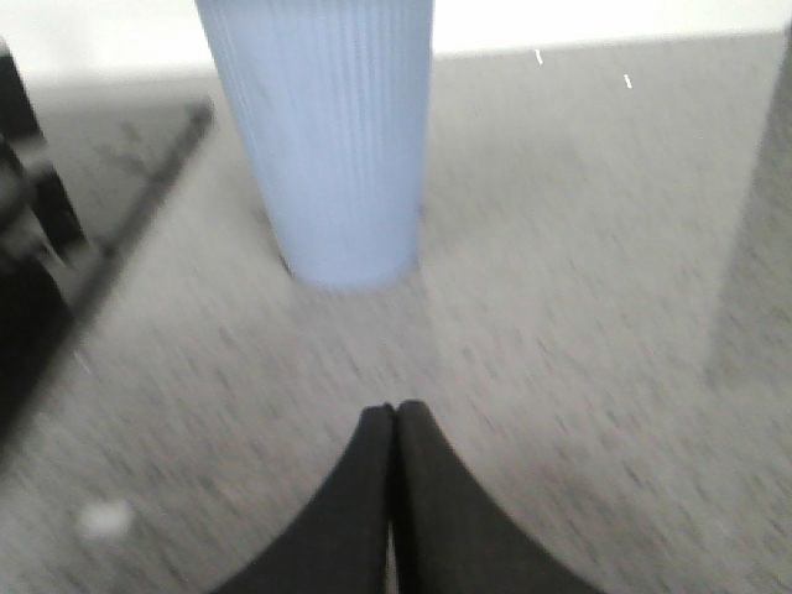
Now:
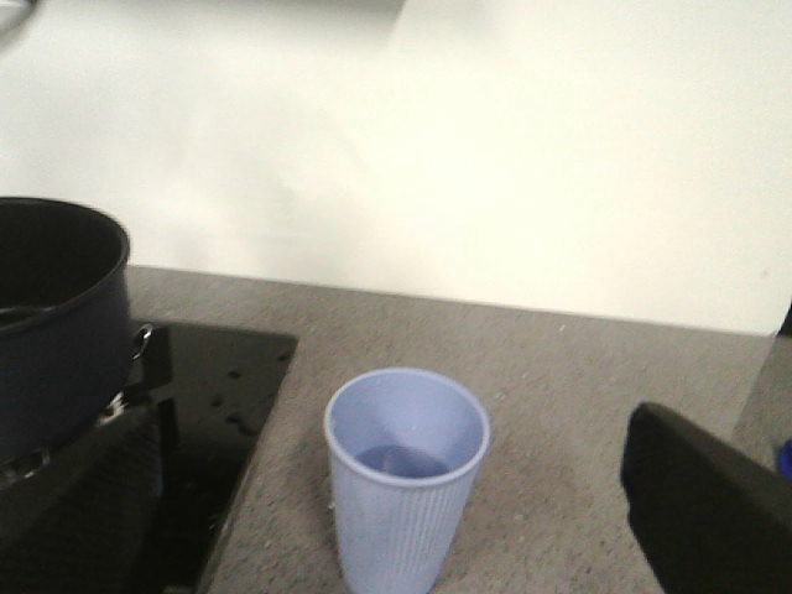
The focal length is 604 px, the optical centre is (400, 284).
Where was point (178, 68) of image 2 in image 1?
out of view
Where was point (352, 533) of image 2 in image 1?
[275, 165]
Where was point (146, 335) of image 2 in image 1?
out of view
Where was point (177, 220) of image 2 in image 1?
[38, 2]
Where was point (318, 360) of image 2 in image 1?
hidden
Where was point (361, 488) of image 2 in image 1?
[260, 45]
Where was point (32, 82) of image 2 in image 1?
out of view
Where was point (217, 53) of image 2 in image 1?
out of view
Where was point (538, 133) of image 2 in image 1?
out of view
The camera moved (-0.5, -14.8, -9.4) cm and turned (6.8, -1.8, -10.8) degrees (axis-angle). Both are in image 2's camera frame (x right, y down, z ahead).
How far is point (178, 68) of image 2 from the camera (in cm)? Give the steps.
Match in image 1: out of view, so can't triangulate
Estimated depth ≈ 53.8 cm
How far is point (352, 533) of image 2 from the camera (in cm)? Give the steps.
Match in image 1: (275, 165)
Lens distortion: small
Without the rotation = (275, 165) rotated by (-6.8, 1.8, 10.8) degrees = (314, 219)
Disparity in y = 219 - 533 = -314 px
Pixels from centre = 219 - 284 = -65 px
Depth = (focal length × move down - pixels from centre × move ahead) / disparity = (604 × (-14.8) - (-65) × (-9.4)) / (-314) = (-8939.2 - 611) / (-314) = -9550.2 / (-314) = 30.4 cm
